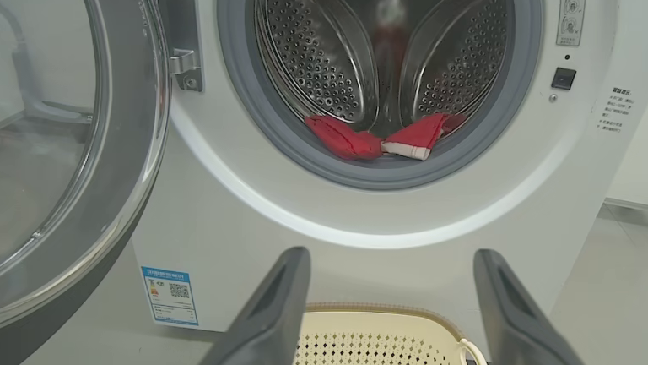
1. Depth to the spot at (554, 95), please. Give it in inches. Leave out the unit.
16.4
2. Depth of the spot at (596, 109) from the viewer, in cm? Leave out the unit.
39.9
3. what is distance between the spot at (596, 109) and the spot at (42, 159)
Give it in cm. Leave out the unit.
49.4
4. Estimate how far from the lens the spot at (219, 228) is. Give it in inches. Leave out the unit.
21.6
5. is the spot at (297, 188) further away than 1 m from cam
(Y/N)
N.
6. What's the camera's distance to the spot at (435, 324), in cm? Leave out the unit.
52.0
